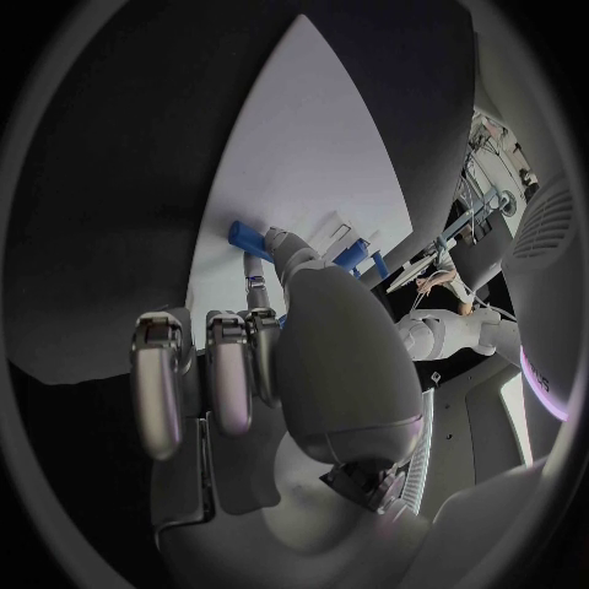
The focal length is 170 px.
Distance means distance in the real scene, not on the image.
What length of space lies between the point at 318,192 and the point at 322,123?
0.048m

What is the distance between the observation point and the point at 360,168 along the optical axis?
0.117 metres

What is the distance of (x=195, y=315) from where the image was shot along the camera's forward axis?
7.55 inches

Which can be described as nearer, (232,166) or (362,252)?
(232,166)

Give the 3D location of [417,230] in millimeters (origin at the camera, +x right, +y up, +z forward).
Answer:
(320, 128, 329)

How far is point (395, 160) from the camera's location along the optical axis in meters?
0.121

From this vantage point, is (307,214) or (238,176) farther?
(307,214)

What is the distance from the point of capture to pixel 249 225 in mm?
121

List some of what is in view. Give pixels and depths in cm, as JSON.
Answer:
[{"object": "board", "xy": [300, 135], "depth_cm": 7.9}]

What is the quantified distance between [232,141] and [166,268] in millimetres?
98

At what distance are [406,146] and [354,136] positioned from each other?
75 millimetres

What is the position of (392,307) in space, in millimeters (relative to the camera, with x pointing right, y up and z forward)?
(1413, -147, 2029)

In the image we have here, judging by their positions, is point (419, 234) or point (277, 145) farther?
point (419, 234)

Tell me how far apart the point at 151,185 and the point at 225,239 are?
0.206 ft

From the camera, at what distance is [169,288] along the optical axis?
0.135 meters

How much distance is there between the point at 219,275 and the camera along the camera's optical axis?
0.499 ft

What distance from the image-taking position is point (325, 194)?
0.419 ft

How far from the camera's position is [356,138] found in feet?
0.300
